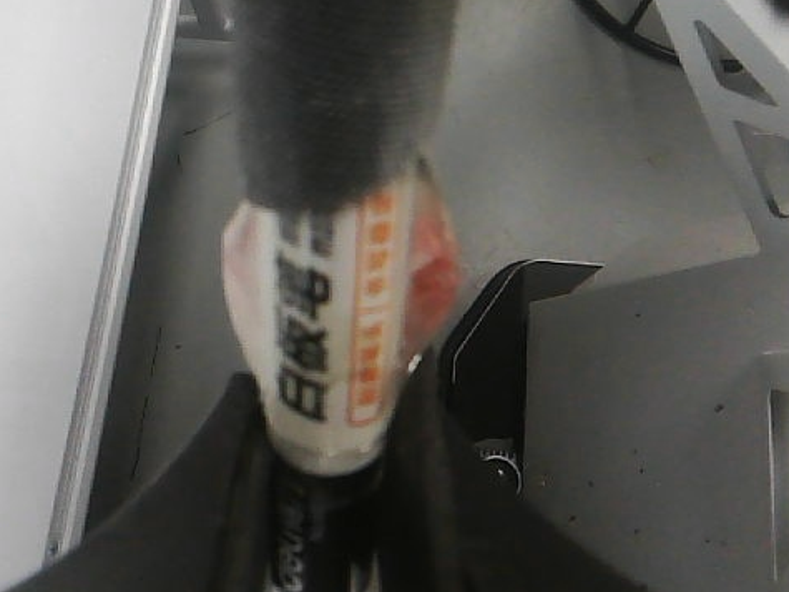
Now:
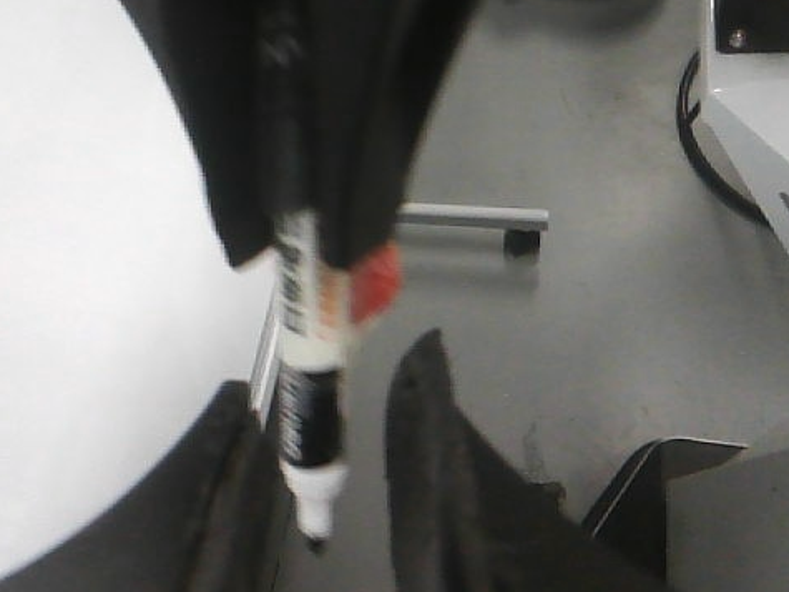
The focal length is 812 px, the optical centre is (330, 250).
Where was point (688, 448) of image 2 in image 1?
[549, 269]
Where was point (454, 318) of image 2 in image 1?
hidden
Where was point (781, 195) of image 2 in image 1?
[696, 23]
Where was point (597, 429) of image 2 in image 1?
[462, 253]
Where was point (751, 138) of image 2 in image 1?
out of view
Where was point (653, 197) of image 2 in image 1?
[525, 15]
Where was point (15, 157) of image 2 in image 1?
out of view
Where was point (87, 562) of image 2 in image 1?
on the gripper
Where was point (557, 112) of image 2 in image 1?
out of view
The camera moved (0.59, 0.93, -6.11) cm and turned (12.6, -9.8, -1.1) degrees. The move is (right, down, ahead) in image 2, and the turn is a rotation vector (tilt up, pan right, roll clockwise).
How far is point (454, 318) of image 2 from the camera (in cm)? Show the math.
In image 1: hidden, so can't triangulate
Depth by eye ≈ 127.9 cm
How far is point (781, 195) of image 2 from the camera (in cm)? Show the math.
In image 1: (696, 23)
Lens distortion: small
Without the rotation = (696, 23) rotated by (-12.6, 9.8, 1.1) degrees = (864, 204)
Parallax in x = 864 − 781 = 83 px
Pixels from centre = 864 − 330 = 534 px
Depth = (focal length × move right − pixels from centre × move ahead) / parallax = (812 × 0.59 − 534 × (-6.11)) / 83 = (479.08 − (-3262.74)) / 83 = 3741.82 / 83 = 45.1 cm
